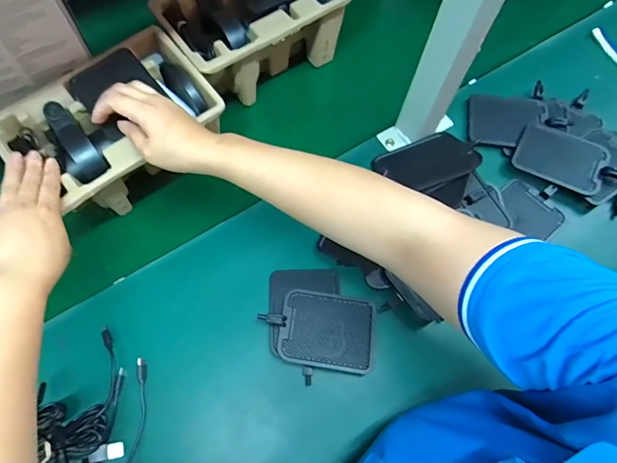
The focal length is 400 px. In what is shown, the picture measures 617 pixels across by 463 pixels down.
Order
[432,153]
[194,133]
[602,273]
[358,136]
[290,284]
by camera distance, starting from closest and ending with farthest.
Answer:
[602,273] → [194,133] → [290,284] → [432,153] → [358,136]

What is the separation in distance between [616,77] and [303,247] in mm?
525

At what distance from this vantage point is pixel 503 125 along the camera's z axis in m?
0.547

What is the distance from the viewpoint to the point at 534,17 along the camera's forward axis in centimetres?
84.5

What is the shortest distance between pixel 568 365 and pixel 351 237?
169mm

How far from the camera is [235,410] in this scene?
40.9 centimetres

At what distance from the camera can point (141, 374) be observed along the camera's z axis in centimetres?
40.9

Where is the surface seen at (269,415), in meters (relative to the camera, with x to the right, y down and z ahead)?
(-0.040, 0.187, 0.407)

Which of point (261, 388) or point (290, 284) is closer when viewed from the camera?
point (261, 388)

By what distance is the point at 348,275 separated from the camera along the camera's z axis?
0.470 meters

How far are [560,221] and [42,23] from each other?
2.084 ft

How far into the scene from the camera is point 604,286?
25.2 centimetres

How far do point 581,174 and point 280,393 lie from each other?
17.45 inches

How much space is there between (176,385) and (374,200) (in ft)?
0.921

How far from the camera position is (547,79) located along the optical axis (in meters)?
0.607

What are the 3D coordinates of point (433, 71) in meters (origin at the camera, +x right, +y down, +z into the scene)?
(0.134, -0.173, 0.447)

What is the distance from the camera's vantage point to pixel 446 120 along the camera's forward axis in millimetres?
572

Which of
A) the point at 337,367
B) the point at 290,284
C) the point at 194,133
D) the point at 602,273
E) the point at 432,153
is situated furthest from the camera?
the point at 432,153

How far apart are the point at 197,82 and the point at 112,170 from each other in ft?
0.455

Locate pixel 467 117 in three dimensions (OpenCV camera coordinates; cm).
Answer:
(21.0, -15.1, 55.6)

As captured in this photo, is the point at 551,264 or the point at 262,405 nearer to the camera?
the point at 551,264

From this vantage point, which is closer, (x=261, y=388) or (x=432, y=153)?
(x=261, y=388)

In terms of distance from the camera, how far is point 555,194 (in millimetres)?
516
